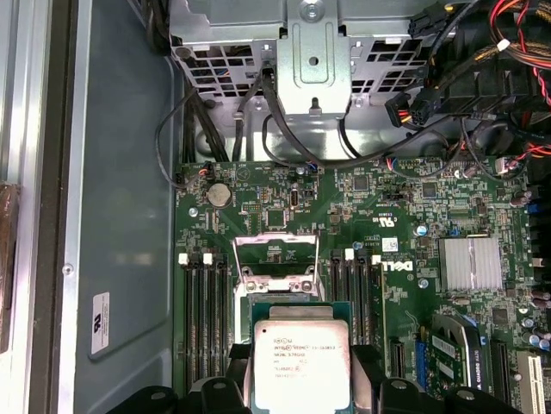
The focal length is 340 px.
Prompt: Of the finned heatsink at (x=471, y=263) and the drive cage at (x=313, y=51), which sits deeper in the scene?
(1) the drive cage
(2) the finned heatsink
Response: 2

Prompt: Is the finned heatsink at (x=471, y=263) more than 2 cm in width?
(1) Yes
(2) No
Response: 1

